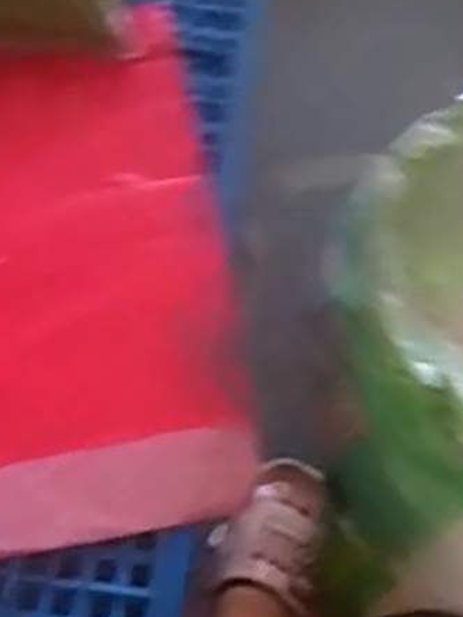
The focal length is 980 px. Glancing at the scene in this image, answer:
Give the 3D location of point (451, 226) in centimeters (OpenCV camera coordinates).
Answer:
(15.1, -5.7, 67.3)

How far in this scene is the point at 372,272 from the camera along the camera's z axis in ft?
1.82

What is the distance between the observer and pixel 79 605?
52.4cm

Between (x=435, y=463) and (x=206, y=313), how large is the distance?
0.540ft

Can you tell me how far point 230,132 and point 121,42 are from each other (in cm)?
9.6

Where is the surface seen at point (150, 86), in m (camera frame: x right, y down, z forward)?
(-0.054, -0.150, 0.650)

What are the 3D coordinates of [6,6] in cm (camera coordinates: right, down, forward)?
(-15.2, -20.5, 65.1)

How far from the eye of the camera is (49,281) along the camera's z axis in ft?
1.96

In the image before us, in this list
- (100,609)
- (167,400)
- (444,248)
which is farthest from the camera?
(444,248)

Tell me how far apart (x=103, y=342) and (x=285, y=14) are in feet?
2.04

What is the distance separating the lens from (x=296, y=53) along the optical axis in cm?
110.8

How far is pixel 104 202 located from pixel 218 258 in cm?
8.0

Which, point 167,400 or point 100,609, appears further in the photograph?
point 167,400

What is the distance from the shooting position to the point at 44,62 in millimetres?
649

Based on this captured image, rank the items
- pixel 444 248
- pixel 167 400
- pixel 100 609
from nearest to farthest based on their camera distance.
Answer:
pixel 100 609 < pixel 167 400 < pixel 444 248

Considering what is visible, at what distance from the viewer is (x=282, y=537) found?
0.78 m

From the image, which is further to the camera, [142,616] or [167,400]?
[167,400]

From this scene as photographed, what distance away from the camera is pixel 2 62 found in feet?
2.12

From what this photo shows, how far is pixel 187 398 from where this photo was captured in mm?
605

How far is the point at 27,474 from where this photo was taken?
0.55m

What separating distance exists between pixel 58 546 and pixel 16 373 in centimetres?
10.7

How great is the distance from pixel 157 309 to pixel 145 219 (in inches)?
2.26

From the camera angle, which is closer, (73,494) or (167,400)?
(73,494)
